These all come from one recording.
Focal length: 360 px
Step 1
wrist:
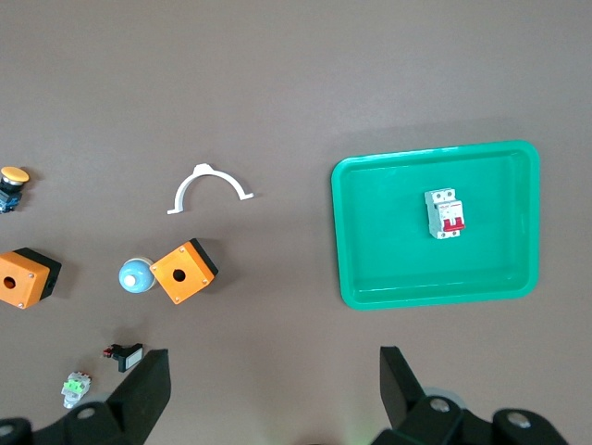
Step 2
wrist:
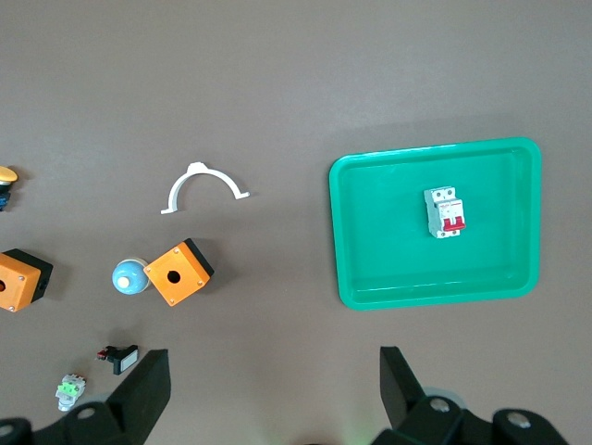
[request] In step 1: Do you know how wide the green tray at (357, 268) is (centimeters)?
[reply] 33.2
